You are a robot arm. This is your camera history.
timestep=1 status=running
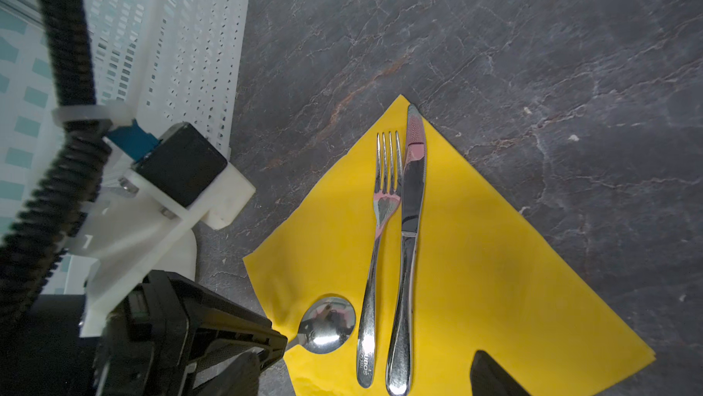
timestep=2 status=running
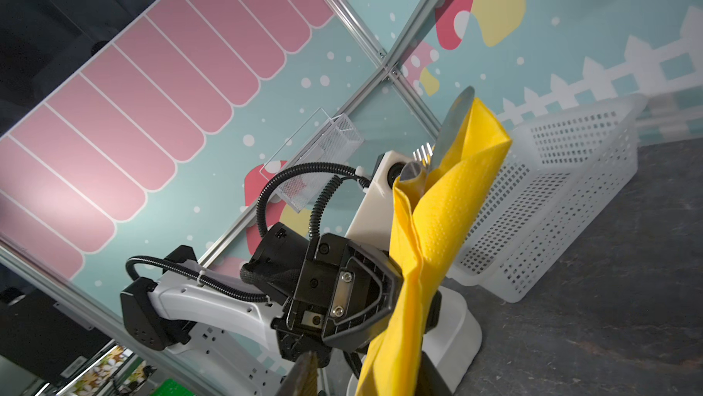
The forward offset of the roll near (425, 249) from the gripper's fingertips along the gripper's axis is 2.2 cm.
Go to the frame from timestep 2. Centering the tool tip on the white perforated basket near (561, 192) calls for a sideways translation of 26.3 cm to the right.
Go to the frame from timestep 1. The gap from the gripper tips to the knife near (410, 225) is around 10.4 cm.
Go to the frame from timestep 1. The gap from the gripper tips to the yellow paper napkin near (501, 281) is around 9.9 cm.
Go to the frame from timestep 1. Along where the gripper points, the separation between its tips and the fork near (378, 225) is 10.8 cm.
